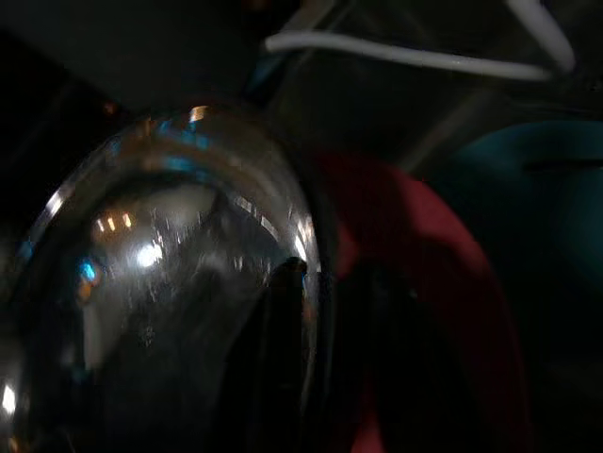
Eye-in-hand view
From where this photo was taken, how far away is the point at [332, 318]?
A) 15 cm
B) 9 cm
B
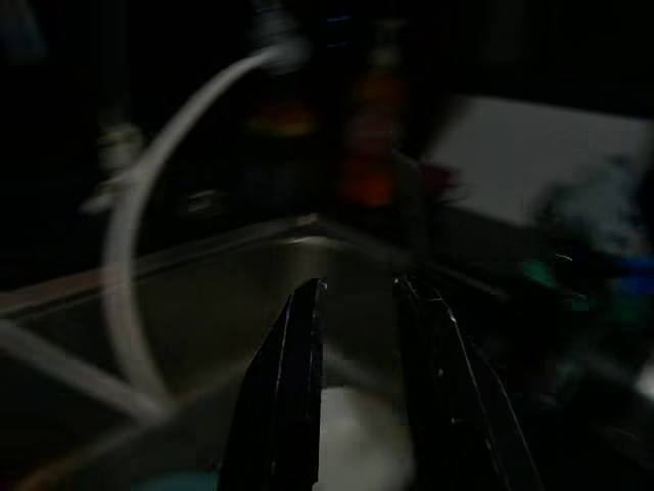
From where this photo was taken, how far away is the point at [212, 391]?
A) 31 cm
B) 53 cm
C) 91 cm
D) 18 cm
B
